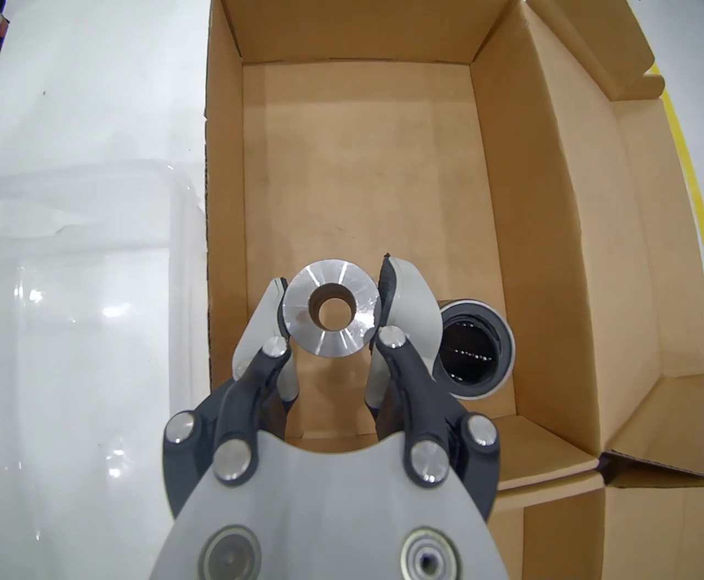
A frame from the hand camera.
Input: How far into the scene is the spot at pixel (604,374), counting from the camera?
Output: About 14.2 centimetres from the camera.
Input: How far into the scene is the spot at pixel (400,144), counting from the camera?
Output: About 21.5 centimetres from the camera.
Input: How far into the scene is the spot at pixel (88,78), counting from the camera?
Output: About 21.2 centimetres from the camera.
